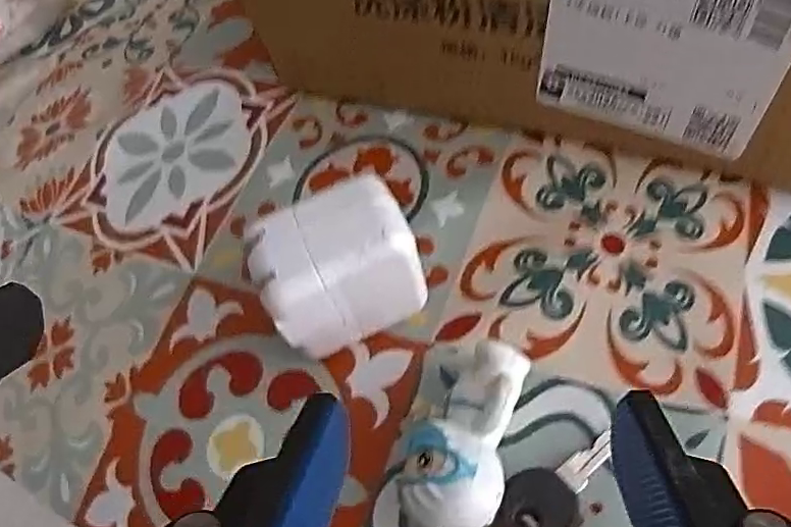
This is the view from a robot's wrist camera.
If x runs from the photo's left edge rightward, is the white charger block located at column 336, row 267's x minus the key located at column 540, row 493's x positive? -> no
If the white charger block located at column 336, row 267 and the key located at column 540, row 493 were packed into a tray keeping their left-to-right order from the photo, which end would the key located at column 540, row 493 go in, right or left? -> right
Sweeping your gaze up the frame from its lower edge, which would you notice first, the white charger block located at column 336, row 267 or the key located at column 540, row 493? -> the key
